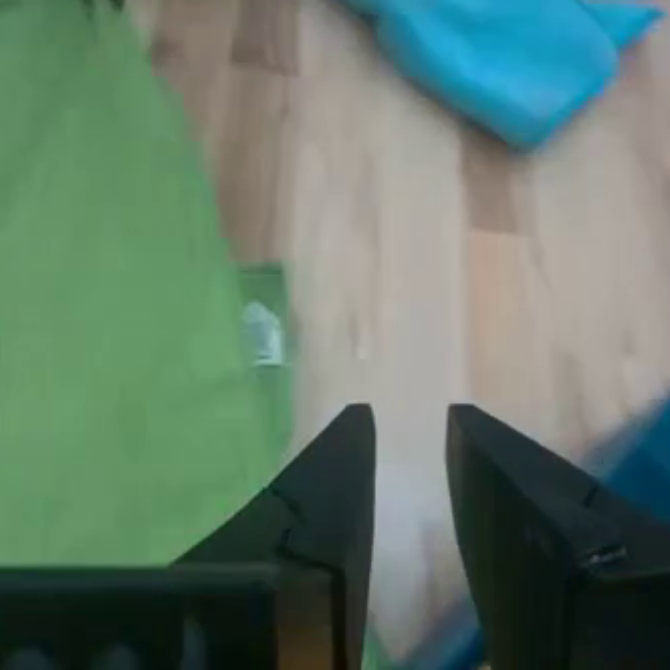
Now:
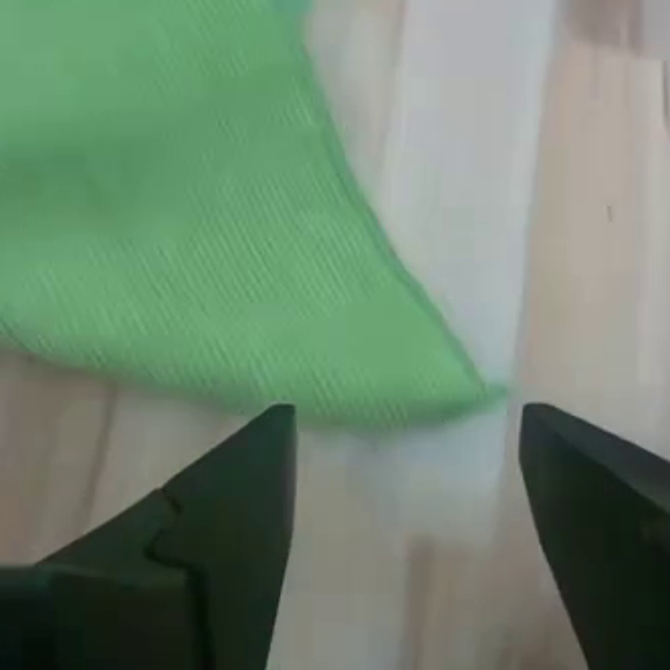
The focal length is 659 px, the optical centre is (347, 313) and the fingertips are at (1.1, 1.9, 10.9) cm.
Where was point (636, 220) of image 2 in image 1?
[529, 332]
